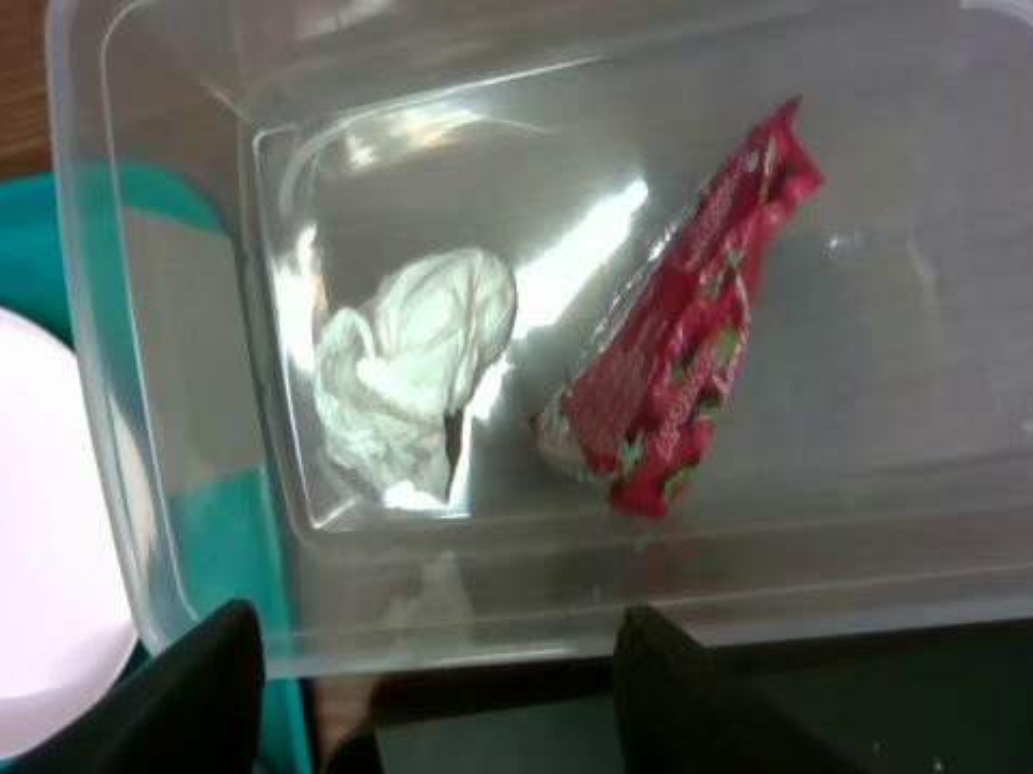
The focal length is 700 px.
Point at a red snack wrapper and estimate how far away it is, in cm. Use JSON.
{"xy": [625, 422], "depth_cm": 20.9}
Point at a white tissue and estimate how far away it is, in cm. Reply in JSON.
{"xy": [409, 347], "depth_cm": 22.0}
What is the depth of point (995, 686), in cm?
23.7
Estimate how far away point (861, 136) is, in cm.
23.6
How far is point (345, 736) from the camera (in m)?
0.27
